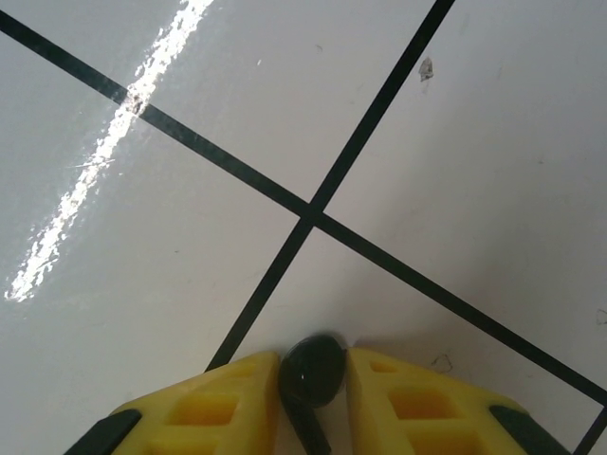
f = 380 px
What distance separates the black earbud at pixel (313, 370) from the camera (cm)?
8.9 centimeters.
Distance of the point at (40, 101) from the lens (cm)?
8.5 centimeters.
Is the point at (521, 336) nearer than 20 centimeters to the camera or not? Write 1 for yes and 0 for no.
1
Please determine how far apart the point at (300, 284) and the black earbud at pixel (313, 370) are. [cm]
2.1 centimeters.
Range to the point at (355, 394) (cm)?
7.7 centimeters.
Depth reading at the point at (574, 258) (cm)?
9.9 centimeters.
